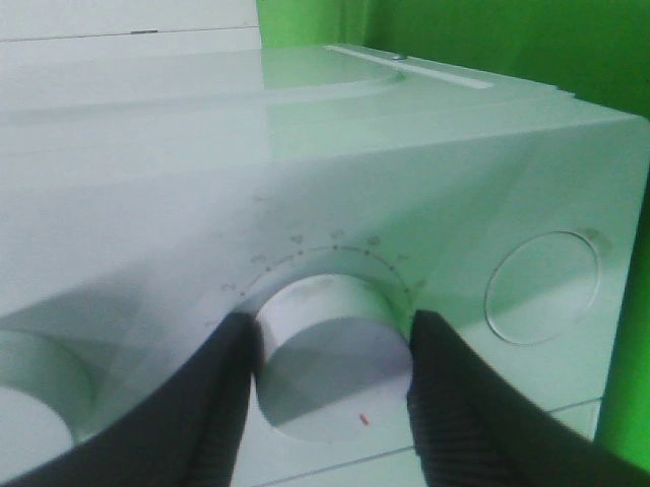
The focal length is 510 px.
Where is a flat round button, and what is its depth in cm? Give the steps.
Position in the image: (543, 289)
Endpoints: (496, 336), (585, 240)
Apparent size = √((585 - 496)² + (336 - 240)²) = 131 px
Actual size ≈ 3.3 cm
Depth = focal length × actual size / apparent size = 510 × 3.3 / 131 = 12.8 cm
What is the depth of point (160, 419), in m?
0.07
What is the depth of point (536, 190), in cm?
12.1
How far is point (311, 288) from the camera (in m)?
0.11
